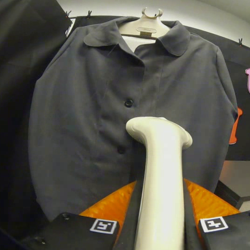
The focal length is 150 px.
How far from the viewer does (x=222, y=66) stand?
0.285m

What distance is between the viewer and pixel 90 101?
0.941 ft

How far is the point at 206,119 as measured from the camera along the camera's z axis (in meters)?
0.274

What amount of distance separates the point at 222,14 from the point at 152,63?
2.459 m

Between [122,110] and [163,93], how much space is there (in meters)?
0.089

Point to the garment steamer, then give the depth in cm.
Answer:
[160,165], 12.3 cm

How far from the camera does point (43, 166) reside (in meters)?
0.260

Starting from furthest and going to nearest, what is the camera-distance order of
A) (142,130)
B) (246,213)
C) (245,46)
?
1. (245,46)
2. (142,130)
3. (246,213)

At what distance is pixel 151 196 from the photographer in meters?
0.098

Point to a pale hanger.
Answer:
(145, 27)

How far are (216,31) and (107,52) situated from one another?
2.003 m

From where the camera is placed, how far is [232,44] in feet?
2.961

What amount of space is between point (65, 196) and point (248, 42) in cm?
262.4

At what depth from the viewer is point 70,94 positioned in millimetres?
284

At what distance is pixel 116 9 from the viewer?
54.43 inches

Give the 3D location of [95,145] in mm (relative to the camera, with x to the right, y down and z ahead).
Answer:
(-55, 42, 276)

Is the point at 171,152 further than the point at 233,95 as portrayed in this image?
No

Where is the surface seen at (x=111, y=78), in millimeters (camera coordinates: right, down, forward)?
(-30, -104, 287)

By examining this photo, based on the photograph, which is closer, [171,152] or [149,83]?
[171,152]

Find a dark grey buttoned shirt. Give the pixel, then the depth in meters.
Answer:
[91,104], 0.286 meters
